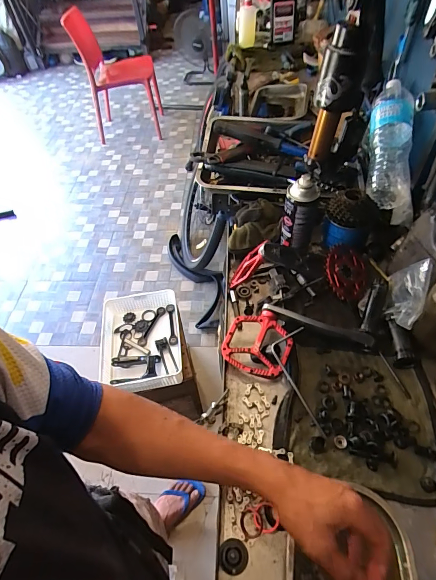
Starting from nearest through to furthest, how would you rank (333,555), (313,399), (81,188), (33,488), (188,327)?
(33,488) < (333,555) < (313,399) < (188,327) < (81,188)

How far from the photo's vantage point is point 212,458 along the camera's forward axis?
0.383 metres

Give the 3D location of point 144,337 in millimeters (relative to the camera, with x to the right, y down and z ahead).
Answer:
(-250, 160, 1191)

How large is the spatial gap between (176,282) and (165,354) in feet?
2.566

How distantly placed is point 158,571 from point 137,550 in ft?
0.171

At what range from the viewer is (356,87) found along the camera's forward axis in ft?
1.426

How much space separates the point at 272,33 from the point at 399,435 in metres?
1.593

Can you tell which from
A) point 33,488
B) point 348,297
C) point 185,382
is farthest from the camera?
point 185,382

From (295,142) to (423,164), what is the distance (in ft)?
0.926

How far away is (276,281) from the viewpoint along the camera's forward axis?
28.15 inches

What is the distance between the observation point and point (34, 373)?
31.0 centimetres

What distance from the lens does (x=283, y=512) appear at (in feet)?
1.187

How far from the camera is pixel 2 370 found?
0.876ft

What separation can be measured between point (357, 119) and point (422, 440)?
0.487 m

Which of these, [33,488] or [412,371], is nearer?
[33,488]

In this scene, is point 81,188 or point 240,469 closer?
point 240,469

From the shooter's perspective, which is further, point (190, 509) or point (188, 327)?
point (188, 327)

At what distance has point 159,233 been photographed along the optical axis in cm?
210.1

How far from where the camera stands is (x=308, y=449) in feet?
1.749

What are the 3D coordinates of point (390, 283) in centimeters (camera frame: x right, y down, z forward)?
(32.3, -1.3, 65.6)

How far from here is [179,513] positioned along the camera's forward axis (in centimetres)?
117.8

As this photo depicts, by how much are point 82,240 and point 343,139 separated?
194.0 centimetres

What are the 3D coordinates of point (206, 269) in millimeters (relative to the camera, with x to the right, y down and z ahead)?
(-63, -109, 1866)
